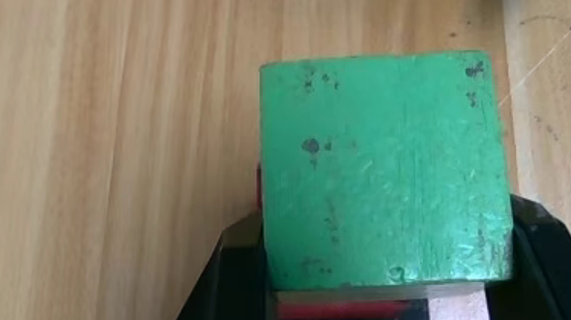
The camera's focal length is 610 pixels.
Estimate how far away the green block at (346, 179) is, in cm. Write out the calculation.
Actual span ≈ 4.5 cm
Edge pixels: (261, 184), (505, 171)
Span in pixels = sqrt((505 - 261)^2 + (184 - 171)^2) = 244 px
Distance from the camera = focal length * actual span / span in pixels = 610 * 4.5 / 244 = 11.2 cm
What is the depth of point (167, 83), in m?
0.221
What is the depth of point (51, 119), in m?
0.217
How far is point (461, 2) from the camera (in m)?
0.226
